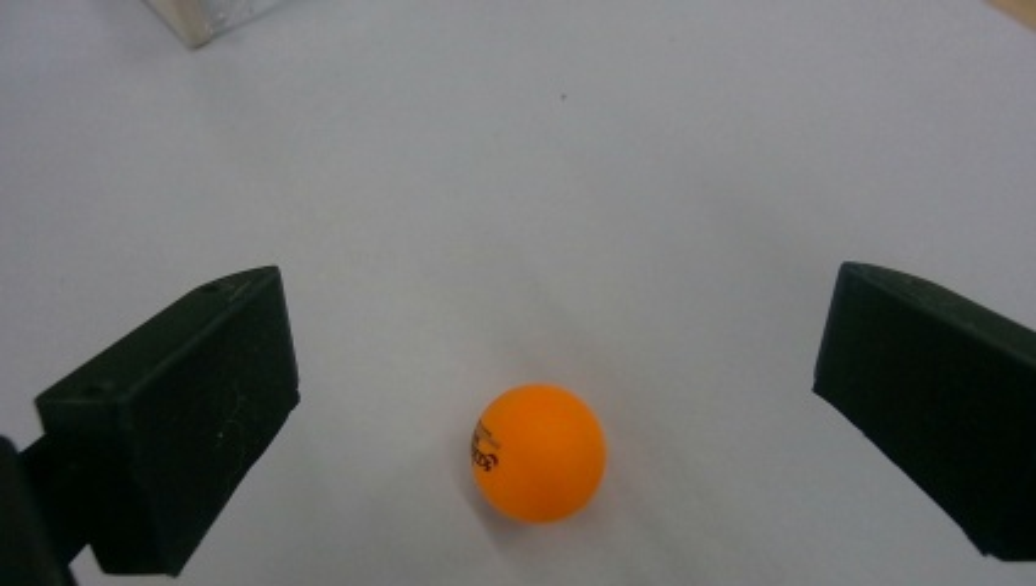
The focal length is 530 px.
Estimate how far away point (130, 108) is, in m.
0.242
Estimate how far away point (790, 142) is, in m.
0.235
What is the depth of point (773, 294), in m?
0.204
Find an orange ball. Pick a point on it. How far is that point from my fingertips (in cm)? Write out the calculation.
Where the fingertips would meet: pixel (559, 323), depth ≈ 11.2 cm
Orange ball: pixel (541, 452), depth ≈ 14.3 cm
Ahead = object depth - fingertip depth = 14.3 - 11.2 = 3.1 cm
Right of the fingertips ≈ -0.2 cm
Down from the fingertips ≈ 3.7 cm
Total distance = sqrt(ahead^2 + right^2 + down^2) = sqrt(3.1^2 + (-0.2)^2 + 3.7^2) = 4.8 cm
